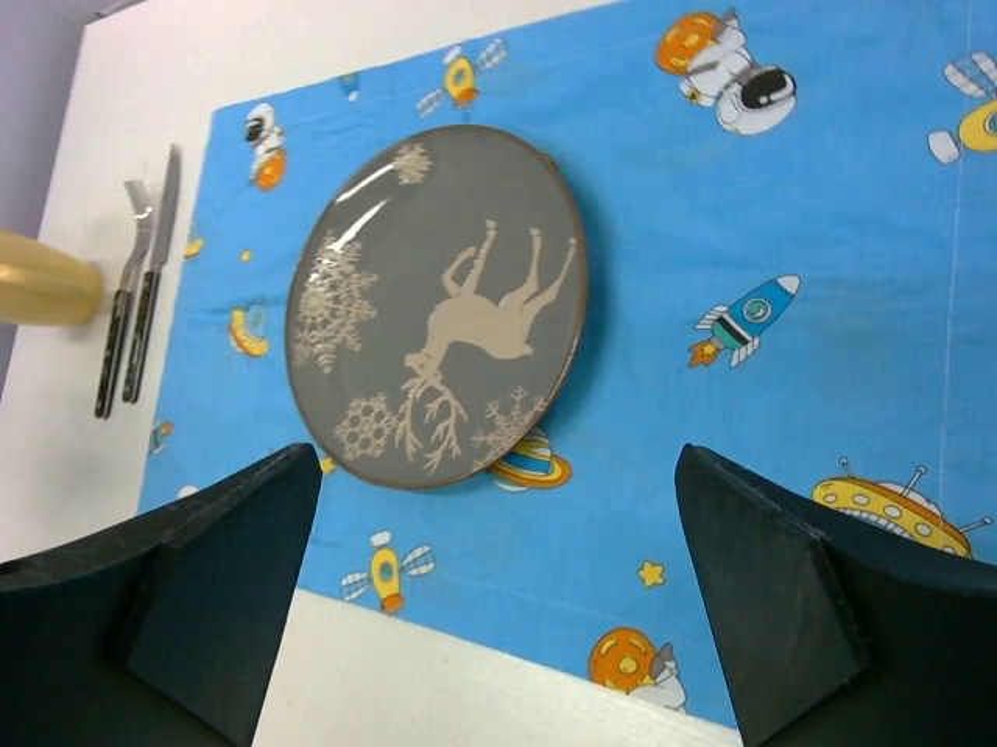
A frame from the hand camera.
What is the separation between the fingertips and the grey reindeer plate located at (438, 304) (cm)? 22.2 centimeters
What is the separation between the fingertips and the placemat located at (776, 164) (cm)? 22.1 centimeters
